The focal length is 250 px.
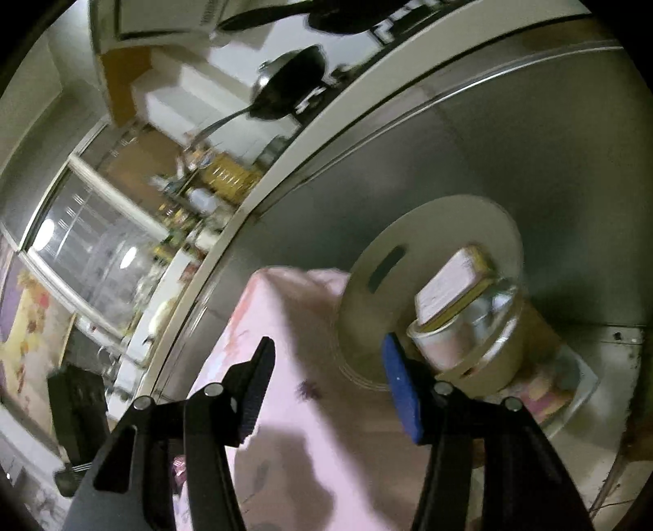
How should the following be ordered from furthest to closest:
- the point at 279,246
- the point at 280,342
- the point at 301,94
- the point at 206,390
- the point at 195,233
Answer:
the point at 195,233, the point at 279,246, the point at 301,94, the point at 280,342, the point at 206,390

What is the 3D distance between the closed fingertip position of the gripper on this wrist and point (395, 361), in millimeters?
43

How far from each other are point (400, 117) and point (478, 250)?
204 mm

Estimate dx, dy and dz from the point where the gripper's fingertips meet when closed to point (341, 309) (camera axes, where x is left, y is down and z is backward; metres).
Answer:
(-0.014, -0.002, -0.171)

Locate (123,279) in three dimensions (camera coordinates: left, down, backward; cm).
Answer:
(121.3, -0.6, -111.7)

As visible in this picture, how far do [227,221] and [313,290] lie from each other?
72.0 centimetres

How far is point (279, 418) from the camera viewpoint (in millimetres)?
203

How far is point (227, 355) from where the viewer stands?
1.372 feet

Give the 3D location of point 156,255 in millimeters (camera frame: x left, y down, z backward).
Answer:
(972, -142, -1174)

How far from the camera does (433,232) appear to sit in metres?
0.28

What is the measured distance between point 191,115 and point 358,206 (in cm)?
106.9

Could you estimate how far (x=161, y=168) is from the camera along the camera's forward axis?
44.75 inches

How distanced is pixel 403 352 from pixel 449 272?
0.21 metres

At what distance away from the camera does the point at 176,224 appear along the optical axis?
120.5 cm

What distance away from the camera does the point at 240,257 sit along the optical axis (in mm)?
852

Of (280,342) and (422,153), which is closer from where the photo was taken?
(280,342)

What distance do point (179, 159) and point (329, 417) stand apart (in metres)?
1.36

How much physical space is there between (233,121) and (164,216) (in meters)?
0.65

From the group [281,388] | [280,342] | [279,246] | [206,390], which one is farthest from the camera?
[279,246]

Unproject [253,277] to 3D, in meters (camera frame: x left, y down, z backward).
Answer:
(0.153, -0.005, -0.498)

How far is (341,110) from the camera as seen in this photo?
0.30 m

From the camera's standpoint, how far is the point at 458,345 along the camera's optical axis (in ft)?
0.92

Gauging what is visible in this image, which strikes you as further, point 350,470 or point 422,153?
point 422,153

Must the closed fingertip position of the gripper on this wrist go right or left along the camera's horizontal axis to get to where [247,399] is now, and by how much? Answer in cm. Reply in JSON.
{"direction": "left", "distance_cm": 3.0}

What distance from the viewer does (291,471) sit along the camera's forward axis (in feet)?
0.52

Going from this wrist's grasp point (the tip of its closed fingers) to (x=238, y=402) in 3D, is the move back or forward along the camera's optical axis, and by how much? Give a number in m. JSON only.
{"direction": "back", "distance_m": 0.055}

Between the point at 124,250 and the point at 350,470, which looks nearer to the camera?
the point at 350,470
